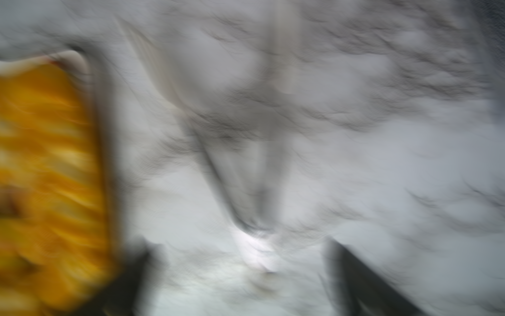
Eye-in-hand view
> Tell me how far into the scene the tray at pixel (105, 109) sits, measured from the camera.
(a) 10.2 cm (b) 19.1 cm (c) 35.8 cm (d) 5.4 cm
b
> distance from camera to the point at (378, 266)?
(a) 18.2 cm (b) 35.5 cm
a
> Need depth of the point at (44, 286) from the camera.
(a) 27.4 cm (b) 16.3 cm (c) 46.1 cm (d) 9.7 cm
b
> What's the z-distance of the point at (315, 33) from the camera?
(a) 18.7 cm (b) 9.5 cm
a
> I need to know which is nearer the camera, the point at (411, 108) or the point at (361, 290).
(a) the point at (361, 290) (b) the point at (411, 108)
a
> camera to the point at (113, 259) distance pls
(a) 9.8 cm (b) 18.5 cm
b
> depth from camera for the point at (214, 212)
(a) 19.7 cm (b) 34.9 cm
a
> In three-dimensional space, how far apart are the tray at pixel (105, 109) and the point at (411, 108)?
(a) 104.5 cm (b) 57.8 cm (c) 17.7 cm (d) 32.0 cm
d
